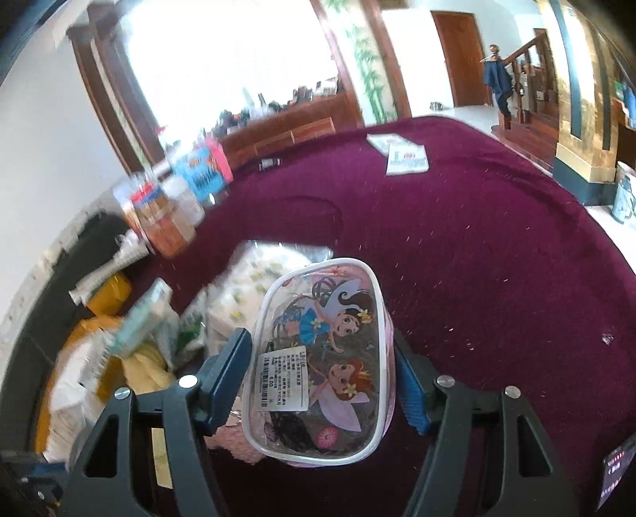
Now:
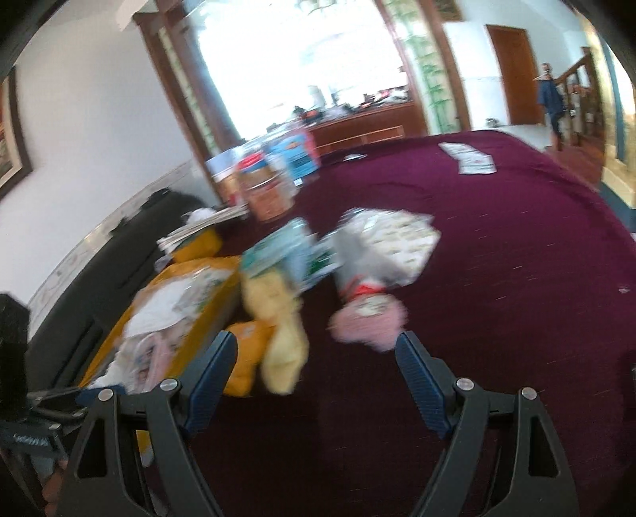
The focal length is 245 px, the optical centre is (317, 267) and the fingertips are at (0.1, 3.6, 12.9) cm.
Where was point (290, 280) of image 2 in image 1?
[162, 358]
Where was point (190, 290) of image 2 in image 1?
[92, 358]
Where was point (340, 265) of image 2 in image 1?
[205, 342]
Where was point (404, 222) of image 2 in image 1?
[266, 270]
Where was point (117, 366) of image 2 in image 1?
[53, 441]
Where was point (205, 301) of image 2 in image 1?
[101, 374]
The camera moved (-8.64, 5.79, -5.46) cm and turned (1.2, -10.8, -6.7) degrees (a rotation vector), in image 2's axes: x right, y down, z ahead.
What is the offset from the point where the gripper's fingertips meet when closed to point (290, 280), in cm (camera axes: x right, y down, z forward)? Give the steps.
In image 1: (162, 358)
Lens distortion: too large to triangulate
Estimated depth ~ 25.5 cm
Right of the camera = (x - centre x) * depth / focal length = (290 - 317) * 25.5 / 245 = -2.8 cm
Down from the camera = (y - centre y) * depth / focal length = (280 - 267) * 25.5 / 245 = 1.4 cm
From the fingertips = (right, down, depth) - fingertips = (-2.8, 1.4, 25.5) - (0.1, 3.6, 12.9) = (-2.9, -2.2, 12.6) cm
Is that point where the fingertips would close? no
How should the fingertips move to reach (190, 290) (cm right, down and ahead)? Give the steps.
In image 1: (92, 358)
Lens distortion: too large to triangulate
Estimated depth ~ 28.9 cm
Right of the camera ~ -16.6 cm
Down from the camera ~ 3.0 cm
From the fingertips = (right, down, depth) - fingertips = (-16.6, 3.0, 28.9) - (0.1, 3.6, 12.9) = (-16.7, -0.6, 16.0) cm
Is that point where the fingertips would close? no
